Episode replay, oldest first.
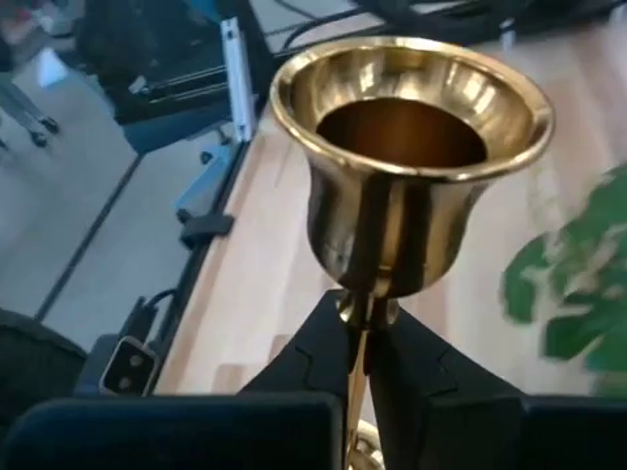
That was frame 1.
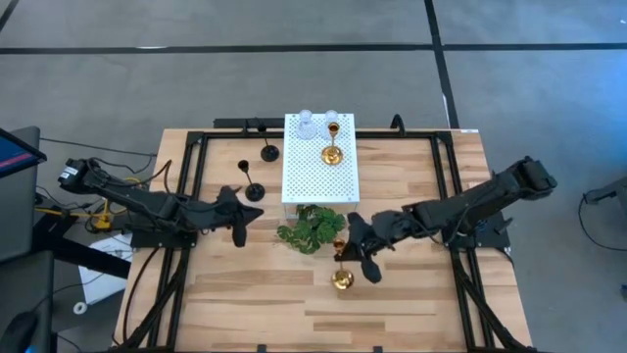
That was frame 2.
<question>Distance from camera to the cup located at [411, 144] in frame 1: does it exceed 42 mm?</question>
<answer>Yes.</answer>
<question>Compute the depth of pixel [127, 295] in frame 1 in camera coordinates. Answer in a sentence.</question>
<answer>I'd say 1660 mm.</answer>
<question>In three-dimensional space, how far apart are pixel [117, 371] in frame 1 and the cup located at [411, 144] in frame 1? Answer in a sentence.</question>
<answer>It's about 302 mm.</answer>
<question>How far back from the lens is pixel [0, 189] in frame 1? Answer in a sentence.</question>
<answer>It's roughly 2655 mm from the lens.</answer>
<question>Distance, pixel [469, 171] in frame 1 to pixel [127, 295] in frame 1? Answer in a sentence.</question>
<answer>That's roughly 1783 mm.</answer>
